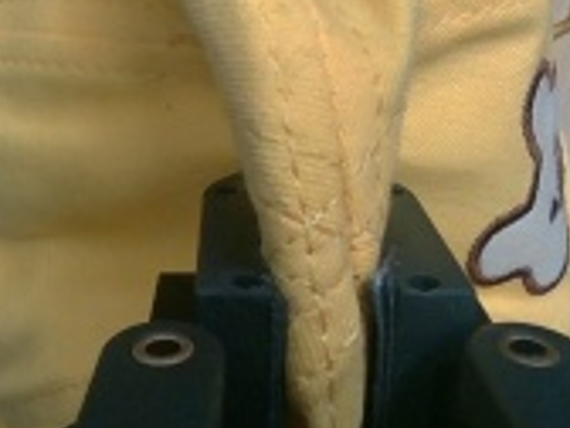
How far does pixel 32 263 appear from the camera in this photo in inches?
6.25

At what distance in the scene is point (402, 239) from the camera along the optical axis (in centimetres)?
9.6

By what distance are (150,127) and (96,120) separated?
0.01 m

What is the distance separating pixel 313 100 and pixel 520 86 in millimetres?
78

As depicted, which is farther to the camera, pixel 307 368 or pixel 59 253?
pixel 59 253

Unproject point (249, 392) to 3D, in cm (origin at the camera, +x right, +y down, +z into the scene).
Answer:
(-0.4, 2.0, 8.2)

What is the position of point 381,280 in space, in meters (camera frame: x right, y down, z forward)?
(0.011, 0.008, 0.086)

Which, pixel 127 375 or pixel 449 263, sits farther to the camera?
pixel 449 263

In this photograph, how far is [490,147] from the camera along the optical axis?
5.79 inches

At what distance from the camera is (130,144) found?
0.463 feet

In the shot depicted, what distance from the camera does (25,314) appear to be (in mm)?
159

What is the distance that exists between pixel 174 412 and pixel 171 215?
0.280 ft

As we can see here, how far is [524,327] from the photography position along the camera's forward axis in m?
0.08

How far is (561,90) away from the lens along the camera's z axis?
446 mm

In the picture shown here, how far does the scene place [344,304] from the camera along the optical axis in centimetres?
8.5

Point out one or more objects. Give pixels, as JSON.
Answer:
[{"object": "cap", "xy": [229, 123]}]

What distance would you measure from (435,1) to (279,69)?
0.218ft

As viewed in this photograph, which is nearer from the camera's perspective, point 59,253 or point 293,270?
point 293,270
